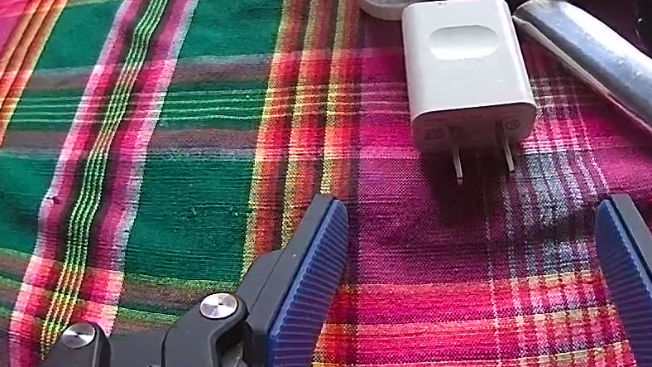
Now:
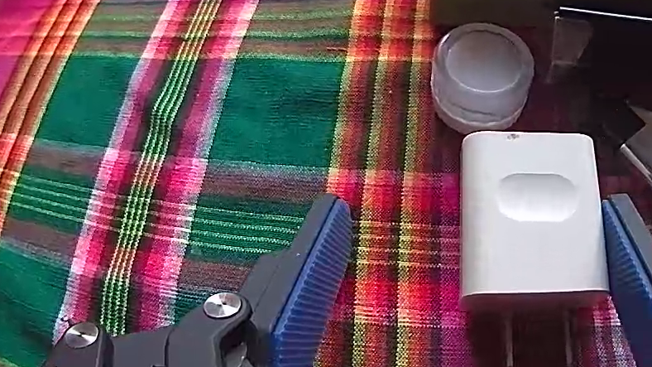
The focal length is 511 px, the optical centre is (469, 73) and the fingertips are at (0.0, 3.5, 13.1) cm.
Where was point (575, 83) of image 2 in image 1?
out of view
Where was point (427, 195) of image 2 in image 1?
[351, 64]
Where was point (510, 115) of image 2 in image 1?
out of view
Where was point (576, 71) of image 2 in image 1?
out of view
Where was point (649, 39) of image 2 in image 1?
out of view
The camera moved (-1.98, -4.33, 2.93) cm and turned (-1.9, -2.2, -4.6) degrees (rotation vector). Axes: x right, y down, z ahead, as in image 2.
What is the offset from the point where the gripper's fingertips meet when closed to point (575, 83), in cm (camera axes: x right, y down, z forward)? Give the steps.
Same point in image 1: out of view, so can't triangulate
Depth ≈ 14.2 cm
Right of the camera = (x - centre x) · depth / focal length = (575 - 469) · 14.2 / 511 = 2.9 cm
Down from the camera = (y - centre y) · depth / focal length = (83 - 73) · 14.2 / 511 = 0.3 cm
Offset = (right, down, depth) - fingertips = (2.9, 0.3, 14.2) - (0.0, 3.5, 13.1) = (2.9, -3.2, 1.1) cm
Would closing now pinch that exact spot? no
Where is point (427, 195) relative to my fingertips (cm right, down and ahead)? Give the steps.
Same point in image 1: (351, 64)
Lens distortion: small
With the camera's turn undone = (351, 64) rotated by (1.9, 2.2, 4.6) degrees = (373, 39)
Parallax in y = 39 - 195 = -156 px
Pixels from centre = 39 - 73 = -34 px
Depth = (focal length · move down - pixels from centre · move ahead) / parallax = (511 · (-4.33) - (-34) · 2.93) / (-156) = (-2212.63 - (-99.62)) / (-156) = -2113.01 / (-156) = 13.5 cm
Right of the camera = (x - centre x) · depth / focal length = (427 - 469) · 13.5 / 511 = -1.1 cm
Down from the camera = (y - centre y) · depth / focal length = (195 - 73) · 13.5 / 511 = 3.2 cm
Offset = (right, down, depth) - fingertips = (-1.1, 3.2, 13.5) - (0.0, 3.5, 13.1) = (-1.1, -0.3, 0.4) cm
Would closing now pinch that exact spot? yes
